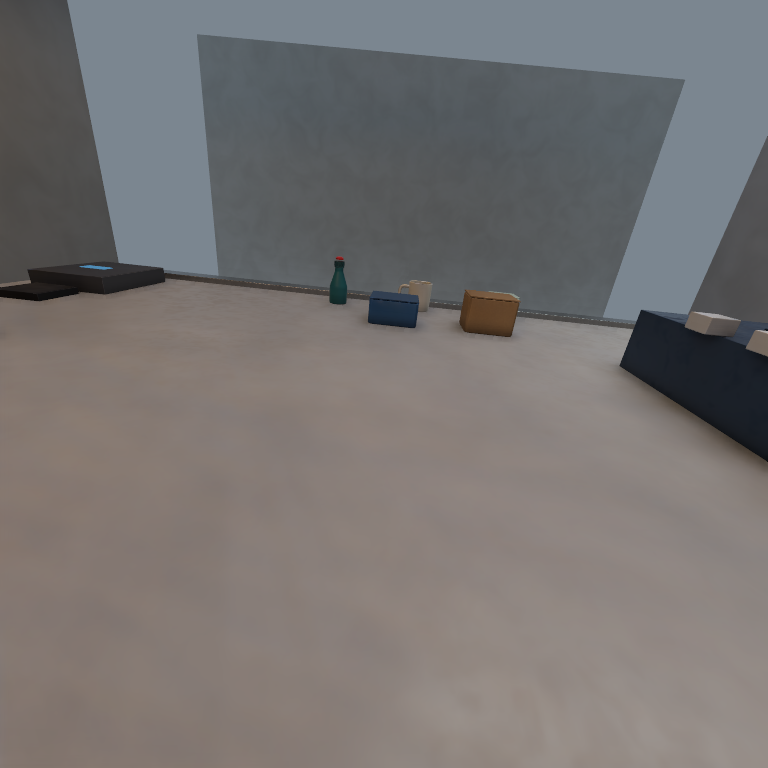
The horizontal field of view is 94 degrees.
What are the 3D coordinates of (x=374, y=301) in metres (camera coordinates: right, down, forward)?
(-0.027, -0.230, 0.987)

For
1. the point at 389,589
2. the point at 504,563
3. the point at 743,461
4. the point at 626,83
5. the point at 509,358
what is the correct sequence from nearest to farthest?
the point at 389,589, the point at 504,563, the point at 743,461, the point at 509,358, the point at 626,83

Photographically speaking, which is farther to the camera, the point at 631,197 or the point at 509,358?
the point at 631,197

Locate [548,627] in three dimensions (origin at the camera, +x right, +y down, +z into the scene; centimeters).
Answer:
(12.0, 17.8, 25.9)

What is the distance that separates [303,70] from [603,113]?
14.190ft

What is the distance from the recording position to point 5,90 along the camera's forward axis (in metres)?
2.619

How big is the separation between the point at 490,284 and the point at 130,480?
633.3 centimetres

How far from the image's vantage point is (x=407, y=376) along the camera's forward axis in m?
0.678

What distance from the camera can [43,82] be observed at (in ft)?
9.426

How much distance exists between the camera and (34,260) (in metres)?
2.961

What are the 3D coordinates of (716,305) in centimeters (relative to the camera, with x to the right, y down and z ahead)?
(314.0, -74.1, 333.9)

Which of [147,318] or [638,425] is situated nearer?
[638,425]

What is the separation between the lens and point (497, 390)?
657 mm

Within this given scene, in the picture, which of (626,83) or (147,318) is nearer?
(147,318)

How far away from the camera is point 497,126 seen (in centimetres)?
517.5

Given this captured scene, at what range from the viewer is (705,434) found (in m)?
0.572

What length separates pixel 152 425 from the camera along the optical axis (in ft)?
1.465

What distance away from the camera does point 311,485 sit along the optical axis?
37.3cm

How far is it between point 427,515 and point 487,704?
15.2 centimetres

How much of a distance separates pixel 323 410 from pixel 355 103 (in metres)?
6.241

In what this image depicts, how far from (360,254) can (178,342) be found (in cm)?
568.4

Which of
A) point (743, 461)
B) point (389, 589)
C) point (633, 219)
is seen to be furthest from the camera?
point (633, 219)

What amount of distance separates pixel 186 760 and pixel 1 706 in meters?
0.109
